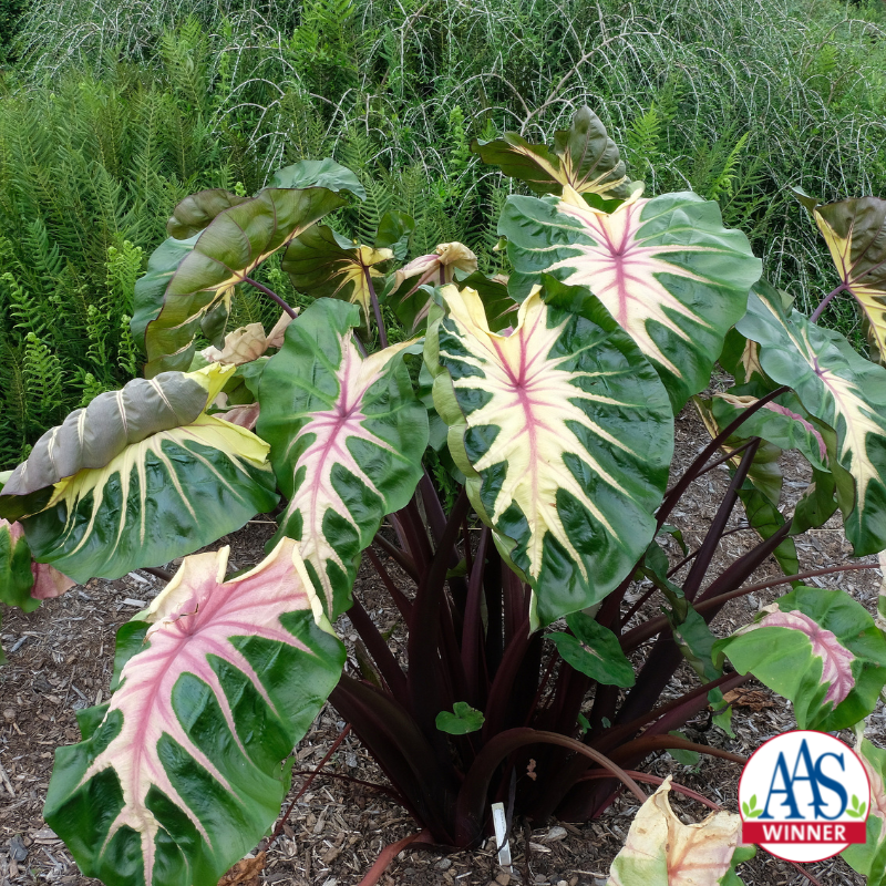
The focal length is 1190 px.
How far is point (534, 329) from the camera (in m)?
1.49
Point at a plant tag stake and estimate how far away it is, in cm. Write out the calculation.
Pixel: (501, 834)
Edge pixels: (496, 803), (506, 869)
Apparent size = sqrt((506 - 496)^2 + (869 - 803)^2) = 67 px
Actual size: about 10.0 cm
Distance = focal length * actual size / apparent size = 1190 * 10.0 / 67 = 177.6 cm
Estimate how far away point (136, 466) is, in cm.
145.9
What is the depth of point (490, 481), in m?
1.34
